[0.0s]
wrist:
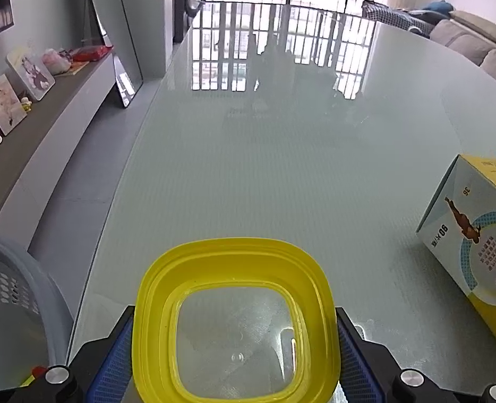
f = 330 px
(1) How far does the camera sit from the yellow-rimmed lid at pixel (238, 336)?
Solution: 148 mm.
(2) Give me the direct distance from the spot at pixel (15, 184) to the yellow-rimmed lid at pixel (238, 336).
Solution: 866 mm.
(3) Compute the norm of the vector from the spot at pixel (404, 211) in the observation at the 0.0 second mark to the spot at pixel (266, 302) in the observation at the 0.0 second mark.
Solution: 135 mm.
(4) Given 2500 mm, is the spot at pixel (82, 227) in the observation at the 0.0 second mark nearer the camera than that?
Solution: Yep.
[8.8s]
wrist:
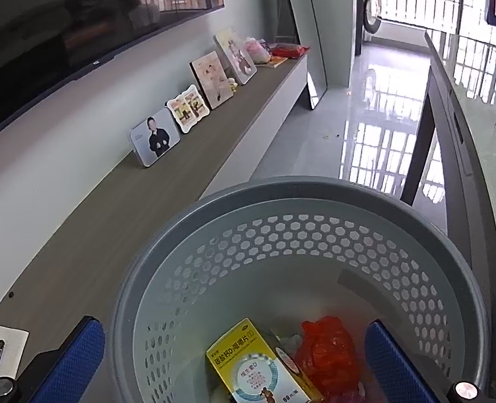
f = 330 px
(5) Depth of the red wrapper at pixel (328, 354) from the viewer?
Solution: 312 mm.
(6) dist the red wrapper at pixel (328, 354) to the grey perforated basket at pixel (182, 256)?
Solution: 189 mm.
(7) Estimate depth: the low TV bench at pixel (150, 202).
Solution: 773 mm.
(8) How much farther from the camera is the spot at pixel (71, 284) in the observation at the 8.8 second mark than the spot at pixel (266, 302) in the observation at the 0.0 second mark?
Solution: 435 mm.
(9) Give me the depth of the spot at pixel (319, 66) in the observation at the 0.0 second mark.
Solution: 439 mm.
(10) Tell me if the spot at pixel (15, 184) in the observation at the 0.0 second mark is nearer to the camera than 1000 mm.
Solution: Yep.
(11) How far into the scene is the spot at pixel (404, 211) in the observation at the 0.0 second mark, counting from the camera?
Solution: 227 mm.
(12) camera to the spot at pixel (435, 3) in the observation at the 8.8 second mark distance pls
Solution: 2775 mm.
